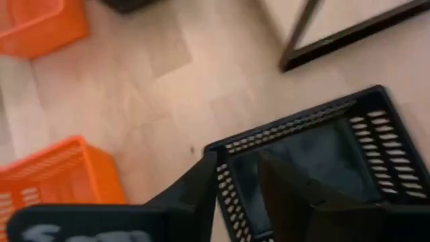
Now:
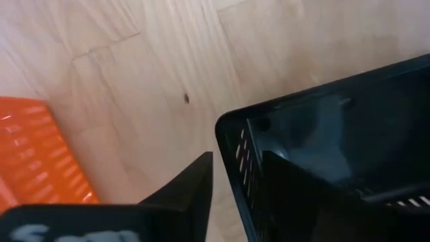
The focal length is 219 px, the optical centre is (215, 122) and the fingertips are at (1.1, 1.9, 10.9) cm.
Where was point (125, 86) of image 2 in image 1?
[157, 145]
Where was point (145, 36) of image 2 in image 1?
[171, 117]
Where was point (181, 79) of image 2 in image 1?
[189, 140]
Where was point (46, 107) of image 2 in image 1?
[111, 159]
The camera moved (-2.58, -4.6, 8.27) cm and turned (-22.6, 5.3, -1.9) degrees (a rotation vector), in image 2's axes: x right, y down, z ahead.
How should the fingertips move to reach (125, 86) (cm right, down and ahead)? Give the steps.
In image 1: (157, 145)
Lens distortion: small
With the camera's turn undone = (157, 145) rotated by (22.6, -5.3, 1.9) degrees = (132, 53)
Parallax in y = 53 − 86 = -33 px
Pixels from centre = 53 − 122 = -69 px
Depth = (focal length × move down − pixels from centre × move ahead) ÷ parallax = (219 × (-4.6) − (-69) × 8.27) ÷ (-33) = (-1007.4 − (-570.63)) ÷ (-33) = -436.77 ÷ (-33) = 13.2 cm
Right of the camera = (x − centre x) × depth ÷ focal length = (125 − 215) × 13.2 ÷ 219 = -5.4 cm
Down from the camera = (y − centre y) × depth ÷ focal length = (86 − 122) × 13.2 ÷ 219 = -2.2 cm
Offset = (right, down, depth) − fingertips = (-5.4, -2.2, 13.2) − (1.1, 1.9, 10.9) = (-6.5, -4.1, 2.3) cm
Between the fingers? no
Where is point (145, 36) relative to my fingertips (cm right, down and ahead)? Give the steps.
In image 1: (171, 117)
Lens distortion: small, but the shift is too small to rely on once the turn is undone
Estimated depth ≈ 13.0 cm
Right of the camera = (x − centre x) × depth ÷ focal length = (145 − 215) × 13.0 ÷ 219 = -4.2 cm
Down from the camera = (y − centre y) × depth ÷ focal length = (36 − 122) × 13.0 ÷ 219 = -5.1 cm
Offset = (right, down, depth) − fingertips = (-4.2, -5.1, 13.0) − (1.1, 1.9, 10.9) = (-5.3, -7.0, 2.1) cm
Between the fingers? no
